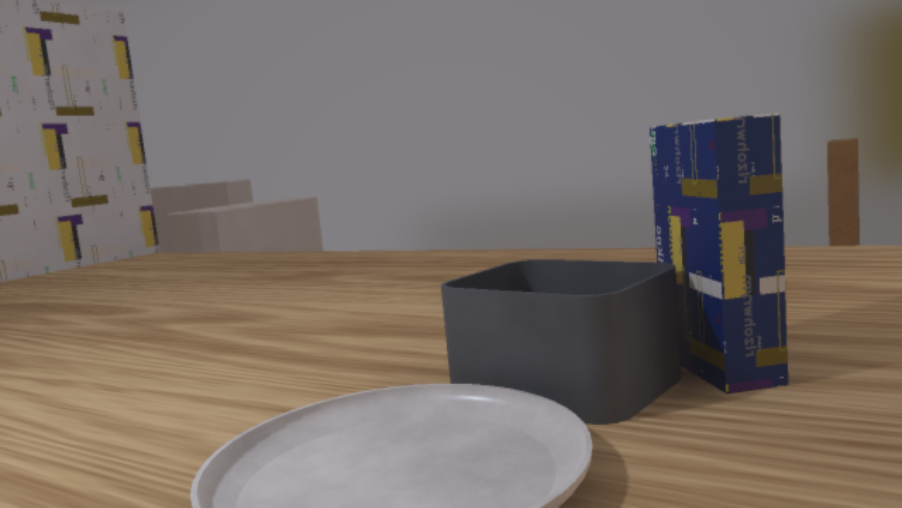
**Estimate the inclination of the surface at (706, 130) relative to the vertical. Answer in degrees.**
0

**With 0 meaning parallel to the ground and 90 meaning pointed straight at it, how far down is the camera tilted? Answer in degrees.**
8

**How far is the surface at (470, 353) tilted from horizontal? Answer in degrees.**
90

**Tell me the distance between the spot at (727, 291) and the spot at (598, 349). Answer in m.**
0.081

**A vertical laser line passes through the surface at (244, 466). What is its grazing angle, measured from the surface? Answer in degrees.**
61

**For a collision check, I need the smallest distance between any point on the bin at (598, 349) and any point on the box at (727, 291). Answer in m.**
0.007

